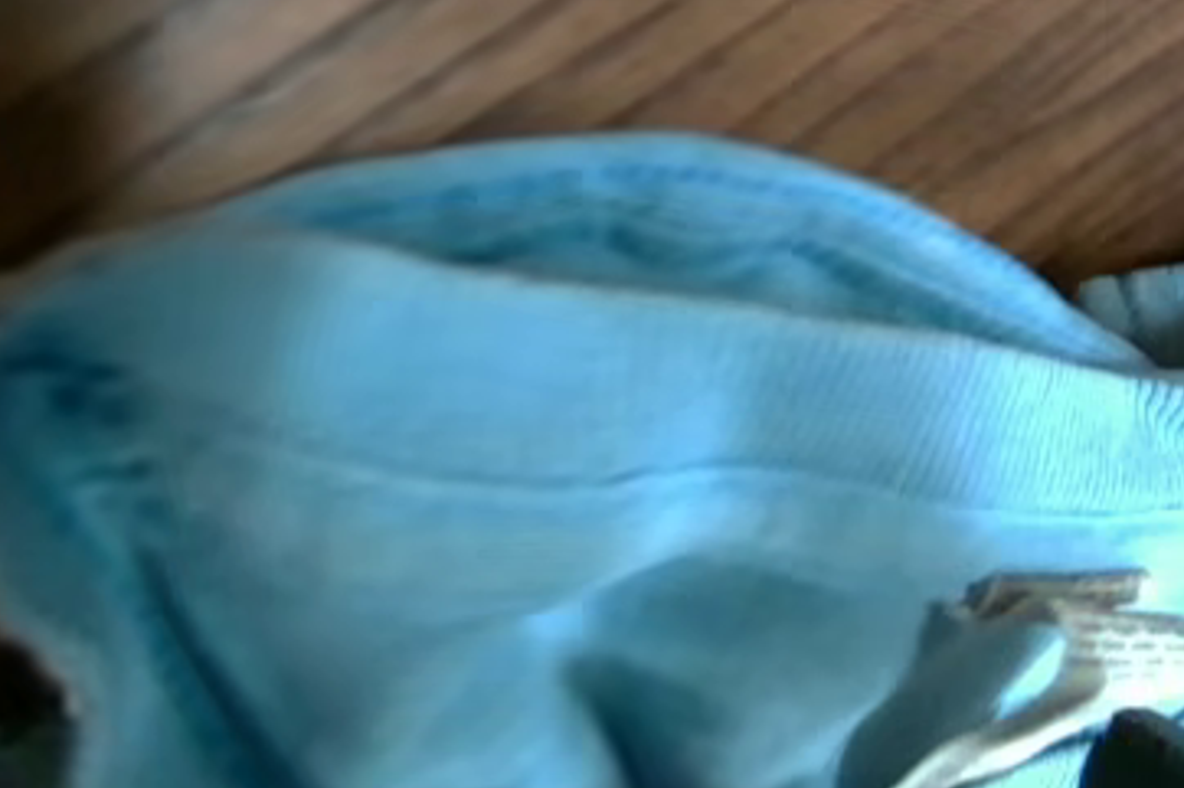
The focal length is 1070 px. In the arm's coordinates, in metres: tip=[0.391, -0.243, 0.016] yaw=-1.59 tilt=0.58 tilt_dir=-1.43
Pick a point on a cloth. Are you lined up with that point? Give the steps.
Cloth: pixel (505, 462)
Going straight down, the gripper lands at: (547, 714)
Offset right in the image ≈ -0.004 m
Offset up in the image ≈ 0.027 m
Image right, in the arm's axes = (cos(yaw), sin(yaw)) = (cos(-1.59), sin(-1.59)) = (-0.019, -1.000)
Image up, in the arm's axes = (-sin(yaw), cos(yaw)) = (1.000, -0.019)
Move = offset right · image right + offset up · image up = -0.004 · (-0.019, -1.000) + 0.027 · (1.000, -0.019) = (0.027, 0.003) m
New position = tip + move = (0.391, -0.243) + (0.027, 0.003) = (0.418, -0.240) m
Length of the move = √(0.027² + 0.003²) = 0.027 m
Lined up (within 0.02 m)? 0.027 ≥ 0.02, so no
